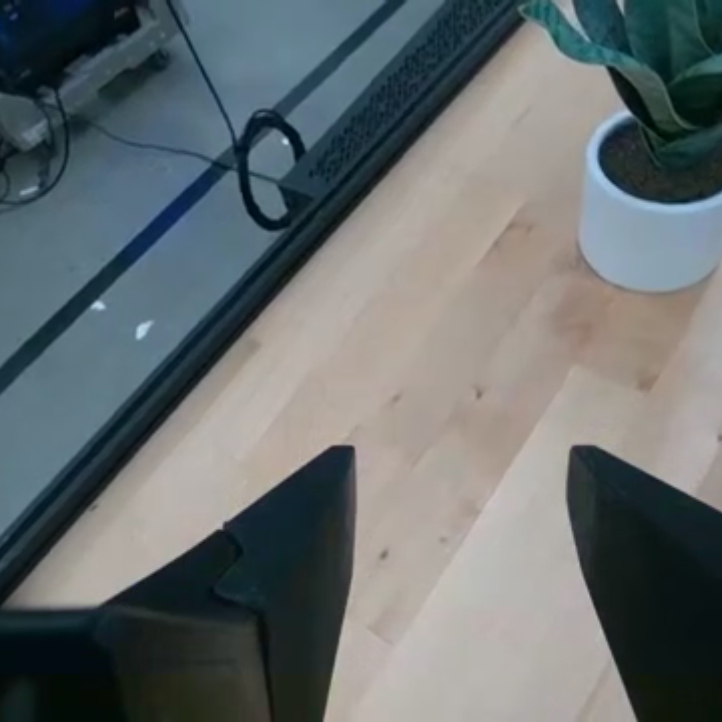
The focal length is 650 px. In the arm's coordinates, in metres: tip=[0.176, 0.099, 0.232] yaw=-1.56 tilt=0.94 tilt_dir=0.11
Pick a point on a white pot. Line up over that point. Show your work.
White pot: at (654, 243)
Going straight down, the gripper lands at: (503, 684)
Error right in the image ~ 0.108 m
Error up in the image ~ 0.226 m
Image right, in the arm's axes = (cos(yaw), sin(yaw)) = (cos(-1.56), sin(-1.56)) = (0.011, -1.000)
Image up, in the arm's axes = (-sin(yaw), cos(yaw)) = (1.000, 0.011)
Move = error right * image right + error up * image up = 0.108 * (0.011, -1.000) + 0.226 * (1.000, 0.011) = (0.227, -0.106) m
Target = tip + move = (0.176, 0.099) + (0.227, -0.106) = (0.403, -0.007) m
Length of the move = sqrt(0.227**2 + (-0.106)**2) = 0.251 m
Lined up to begin with (within 0.02 m)? 0.251 >= 0.02, so no
